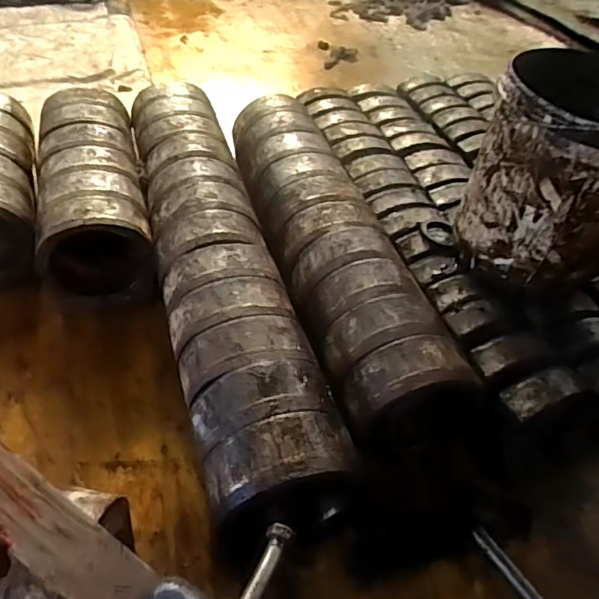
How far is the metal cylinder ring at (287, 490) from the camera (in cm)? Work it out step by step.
Edges: (211, 509), (352, 443)
True span ≈ 23.1 cm
Span in pixels = √((352 - 211)² + (509 - 443)²) = 156 px
Focal length ≈ 530 px
Distance = focal length · true span / span in pixels = 530 · 23.1 / 156 = 78.5 cm
